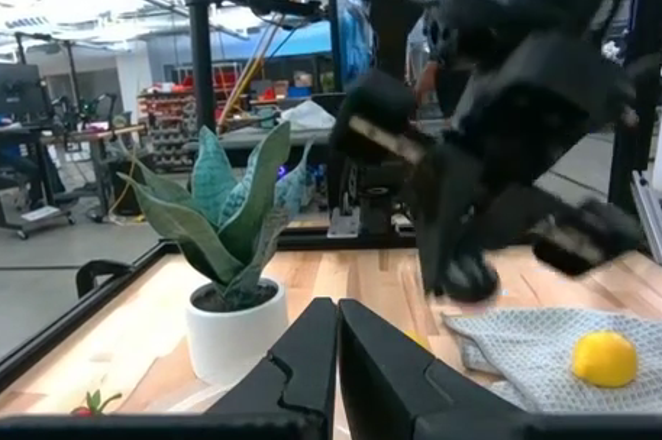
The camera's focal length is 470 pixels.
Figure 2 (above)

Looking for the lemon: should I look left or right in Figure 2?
right
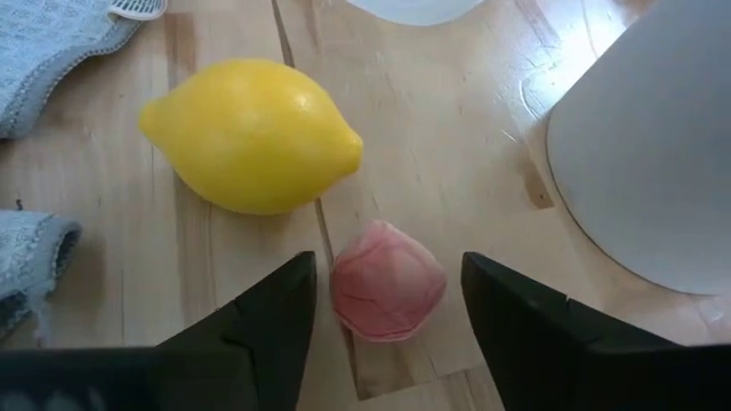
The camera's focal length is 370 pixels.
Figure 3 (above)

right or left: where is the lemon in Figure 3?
left
